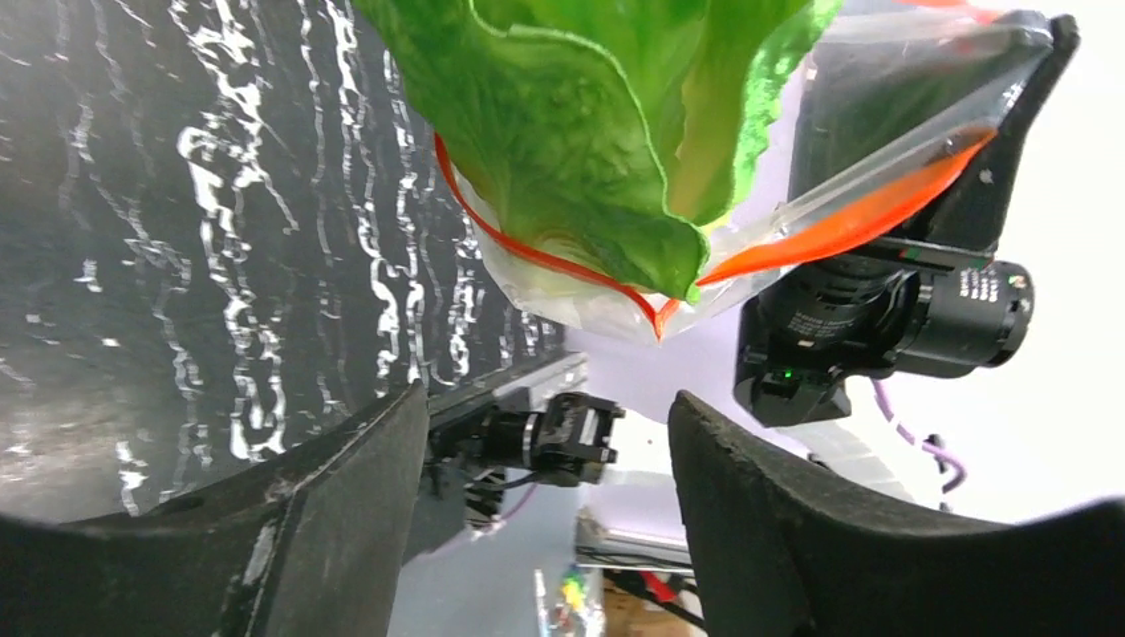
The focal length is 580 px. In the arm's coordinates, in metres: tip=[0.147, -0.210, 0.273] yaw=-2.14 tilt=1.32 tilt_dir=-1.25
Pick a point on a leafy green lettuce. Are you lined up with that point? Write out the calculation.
Leafy green lettuce: pixel (598, 106)
Spot straight below the gripper: left of the picture
Gap right in the picture ≈ -0.020 m (measured in the arm's xy plane; from this camera angle, the point appears right of the landing spot)
Gap up in the picture ≈ 0.065 m
Picture right, in the arm's axes = (cos(yaw), sin(yaw)) = (cos(-2.14), sin(-2.14)) = (-0.539, -0.842)
Picture up, in the arm's axes = (-sin(yaw), cos(yaw)) = (0.842, -0.539)
Move = gap right × picture right + gap up × picture up = -0.020 × (-0.539, -0.842) + 0.065 × (0.842, -0.539) = (0.066, -0.018) m
Goal = tip + move = (0.147, -0.210) + (0.066, -0.018) = (0.213, -0.228) m
Distance to move = √(0.066² + (-0.018)²) = 0.068 m
Lined up (within 0.02 m)? 0.068 ≥ 0.02, so no
